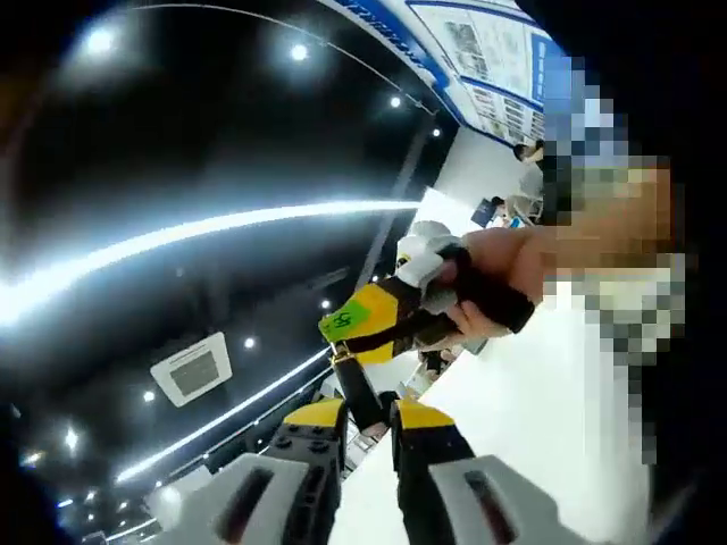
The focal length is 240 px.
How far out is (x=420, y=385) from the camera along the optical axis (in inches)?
152.24

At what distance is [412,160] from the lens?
3466 mm

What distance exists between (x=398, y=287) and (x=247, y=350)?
347.0 centimetres

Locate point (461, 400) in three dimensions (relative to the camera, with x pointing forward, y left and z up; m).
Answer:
(0.458, -0.207, -0.248)

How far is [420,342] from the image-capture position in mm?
189

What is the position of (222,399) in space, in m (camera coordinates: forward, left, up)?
(2.964, 2.288, -1.752)

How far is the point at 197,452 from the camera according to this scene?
2.982m

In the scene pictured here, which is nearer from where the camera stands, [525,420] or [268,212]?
[525,420]

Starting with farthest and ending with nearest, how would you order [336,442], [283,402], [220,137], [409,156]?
[283,402], [409,156], [220,137], [336,442]

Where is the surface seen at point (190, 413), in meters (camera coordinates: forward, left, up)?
(2.442, 2.622, -1.865)

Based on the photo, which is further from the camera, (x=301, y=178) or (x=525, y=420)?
(x=301, y=178)

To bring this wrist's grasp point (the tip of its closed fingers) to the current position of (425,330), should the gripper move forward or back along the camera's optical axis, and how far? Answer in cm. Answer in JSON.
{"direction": "forward", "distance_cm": 6.4}

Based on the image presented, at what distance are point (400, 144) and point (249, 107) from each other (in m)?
2.373

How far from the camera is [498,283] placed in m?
0.183

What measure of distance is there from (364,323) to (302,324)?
3861 millimetres

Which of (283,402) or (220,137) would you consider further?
(283,402)

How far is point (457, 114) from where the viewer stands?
2.853 m

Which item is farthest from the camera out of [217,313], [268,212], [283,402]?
[283,402]

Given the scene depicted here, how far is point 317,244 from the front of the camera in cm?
312.9

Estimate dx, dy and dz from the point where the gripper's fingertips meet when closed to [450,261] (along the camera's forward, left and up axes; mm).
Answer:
(56, -68, 71)

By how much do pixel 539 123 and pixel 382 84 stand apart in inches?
73.16

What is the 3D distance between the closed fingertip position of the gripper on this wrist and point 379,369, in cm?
604.8

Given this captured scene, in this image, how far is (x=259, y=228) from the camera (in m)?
2.279

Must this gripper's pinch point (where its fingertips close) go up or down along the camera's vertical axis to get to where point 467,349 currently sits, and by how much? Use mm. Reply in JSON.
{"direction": "down", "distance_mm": 134}

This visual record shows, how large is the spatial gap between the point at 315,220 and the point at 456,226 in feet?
8.976

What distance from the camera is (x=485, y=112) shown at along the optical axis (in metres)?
2.206

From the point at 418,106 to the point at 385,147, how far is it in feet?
2.937
